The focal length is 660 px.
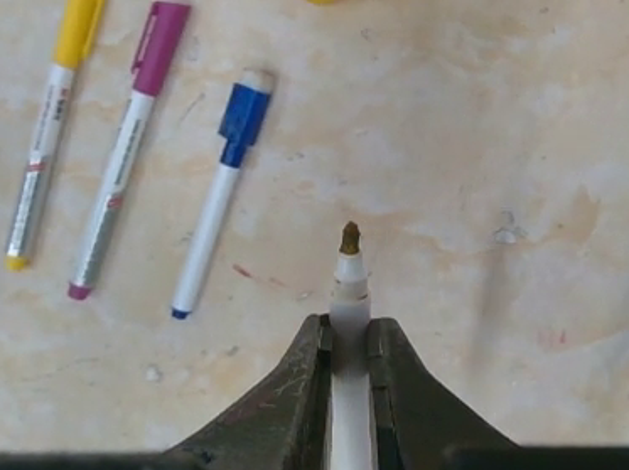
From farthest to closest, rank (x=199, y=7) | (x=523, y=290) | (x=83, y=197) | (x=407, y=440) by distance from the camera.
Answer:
(x=83, y=197) → (x=199, y=7) → (x=523, y=290) → (x=407, y=440)

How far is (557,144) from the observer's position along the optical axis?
0.233 metres

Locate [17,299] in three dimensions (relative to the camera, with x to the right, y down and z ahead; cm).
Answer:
(-14.5, 3.2, 33.7)

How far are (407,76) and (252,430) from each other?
19.5 cm

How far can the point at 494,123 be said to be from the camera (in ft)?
0.794

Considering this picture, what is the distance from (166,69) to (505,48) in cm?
14.4

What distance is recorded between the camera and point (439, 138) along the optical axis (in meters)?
0.251

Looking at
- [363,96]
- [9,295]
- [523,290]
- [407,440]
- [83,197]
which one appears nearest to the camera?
[407,440]

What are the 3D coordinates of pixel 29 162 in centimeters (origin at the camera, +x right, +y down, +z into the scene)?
(-13.1, -3.3, 31.6)

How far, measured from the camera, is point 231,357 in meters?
0.291

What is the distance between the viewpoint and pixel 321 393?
105 millimetres

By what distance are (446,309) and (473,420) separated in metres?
0.168

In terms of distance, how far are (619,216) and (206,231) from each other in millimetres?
164

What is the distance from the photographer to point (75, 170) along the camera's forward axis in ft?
1.046

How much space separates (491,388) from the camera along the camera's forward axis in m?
0.247

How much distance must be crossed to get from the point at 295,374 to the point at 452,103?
0.551 feet

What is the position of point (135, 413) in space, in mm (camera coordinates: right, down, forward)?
(-82, 83, 312)

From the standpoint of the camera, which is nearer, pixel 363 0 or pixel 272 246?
pixel 363 0

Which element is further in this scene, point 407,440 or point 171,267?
point 171,267

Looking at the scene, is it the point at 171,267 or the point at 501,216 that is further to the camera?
the point at 171,267

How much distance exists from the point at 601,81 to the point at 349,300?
147 mm

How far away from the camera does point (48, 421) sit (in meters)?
0.333

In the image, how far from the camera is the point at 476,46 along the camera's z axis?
243mm
